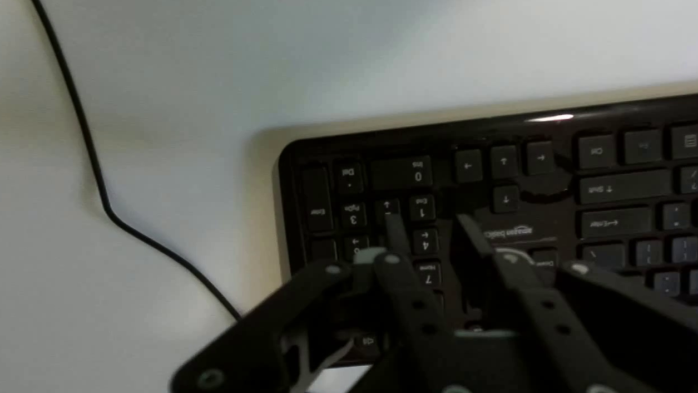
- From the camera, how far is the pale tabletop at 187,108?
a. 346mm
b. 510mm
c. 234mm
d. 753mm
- c. 234mm
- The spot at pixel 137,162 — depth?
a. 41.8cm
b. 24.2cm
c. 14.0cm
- b. 24.2cm
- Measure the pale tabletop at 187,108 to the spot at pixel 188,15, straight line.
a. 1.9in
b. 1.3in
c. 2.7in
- a. 1.9in
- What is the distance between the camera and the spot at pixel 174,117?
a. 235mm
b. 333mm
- a. 235mm
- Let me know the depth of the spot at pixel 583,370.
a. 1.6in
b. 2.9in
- b. 2.9in
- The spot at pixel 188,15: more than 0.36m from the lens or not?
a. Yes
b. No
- b. No
